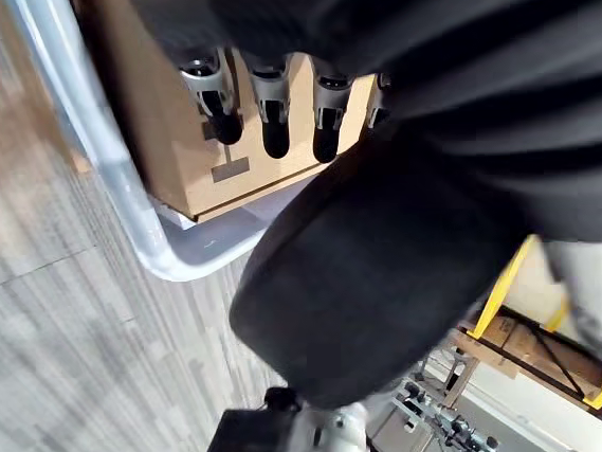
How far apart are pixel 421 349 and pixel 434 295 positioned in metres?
0.017

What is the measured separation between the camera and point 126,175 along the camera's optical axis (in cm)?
28.1

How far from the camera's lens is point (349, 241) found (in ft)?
0.325

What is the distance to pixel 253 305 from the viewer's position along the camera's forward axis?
4.54 inches

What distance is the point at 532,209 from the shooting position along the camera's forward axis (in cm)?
7.6

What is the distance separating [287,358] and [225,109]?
3.81 inches

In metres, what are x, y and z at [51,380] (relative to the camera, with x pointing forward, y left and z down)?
(0.815, 0.610, 0.379)

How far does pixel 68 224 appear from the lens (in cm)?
72.1

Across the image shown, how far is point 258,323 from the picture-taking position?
4.57 inches

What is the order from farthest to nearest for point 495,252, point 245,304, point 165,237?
point 165,237, point 245,304, point 495,252

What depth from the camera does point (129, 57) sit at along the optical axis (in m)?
0.234

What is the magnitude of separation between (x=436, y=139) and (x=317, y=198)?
0.040 m

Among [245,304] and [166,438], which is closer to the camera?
[245,304]

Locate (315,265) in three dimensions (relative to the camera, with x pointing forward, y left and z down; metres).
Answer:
(0.103, -0.005, 0.012)

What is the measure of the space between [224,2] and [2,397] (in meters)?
1.038

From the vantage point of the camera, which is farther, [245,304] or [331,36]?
[245,304]

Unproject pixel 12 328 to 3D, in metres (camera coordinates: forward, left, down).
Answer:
(0.715, 0.612, 0.219)

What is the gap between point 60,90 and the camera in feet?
0.804

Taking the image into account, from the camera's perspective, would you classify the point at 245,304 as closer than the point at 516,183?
No

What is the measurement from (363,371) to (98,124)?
0.855 feet

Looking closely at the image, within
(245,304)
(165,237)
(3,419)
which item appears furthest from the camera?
(3,419)

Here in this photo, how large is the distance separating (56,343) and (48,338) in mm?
28

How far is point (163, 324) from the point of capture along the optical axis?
0.990 metres
